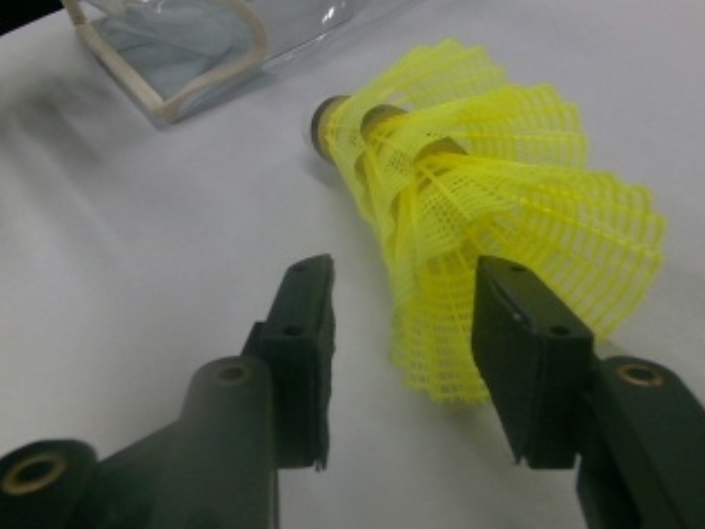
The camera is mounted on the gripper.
Question: Depth order question: does pixel (243, 390) come after pixel (283, 252) going away from the camera?
Answer: no

Question: in the picture how much farther away pixel (101, 63) is than pixel (652, 230)
Answer: The gap is 0.172 m.

Question: between pixel (32, 238) and pixel (339, 230) which is further from camera
Answer: Pixel (32, 238) is farther.

Question: distance camera pixel (528, 412)
Answer: Pixel (528, 412) sits about 0.072 m away.

